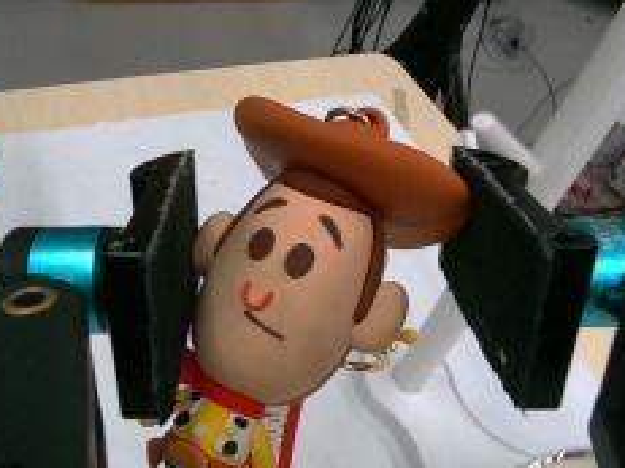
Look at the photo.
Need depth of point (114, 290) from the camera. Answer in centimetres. Approx. 7.6 centimetres.
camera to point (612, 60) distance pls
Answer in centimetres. Approx. 19.5 centimetres.
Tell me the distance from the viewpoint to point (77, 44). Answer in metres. Approx. 1.610 metres.
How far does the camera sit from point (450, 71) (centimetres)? Approx. 137.5 centimetres.
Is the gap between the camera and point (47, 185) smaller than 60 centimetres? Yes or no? Yes.
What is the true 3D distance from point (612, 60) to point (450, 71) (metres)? Approx. 1.241 metres.
